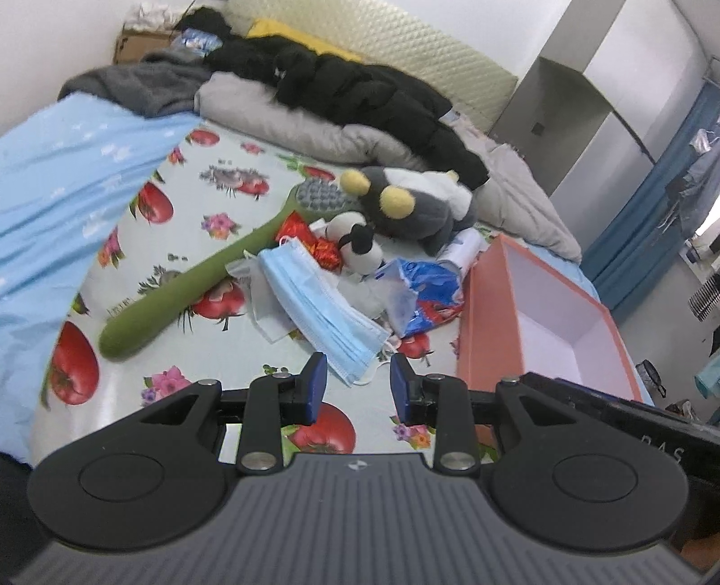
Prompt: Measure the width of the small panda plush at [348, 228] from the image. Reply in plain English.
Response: The small panda plush at [348, 228] measures 5.6 centimeters across.

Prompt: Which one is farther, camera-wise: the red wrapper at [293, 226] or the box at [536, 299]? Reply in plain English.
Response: Between the red wrapper at [293, 226] and the box at [536, 299], the object deeper in the scene is the box.

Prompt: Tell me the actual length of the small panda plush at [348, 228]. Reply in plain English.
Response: The object referred to as the small panda plush at [348, 228] is roughly 10.1 centimeters long.

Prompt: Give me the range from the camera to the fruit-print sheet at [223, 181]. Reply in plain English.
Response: From the lens, the fruit-print sheet at [223, 181] is about 51.0 centimeters away.

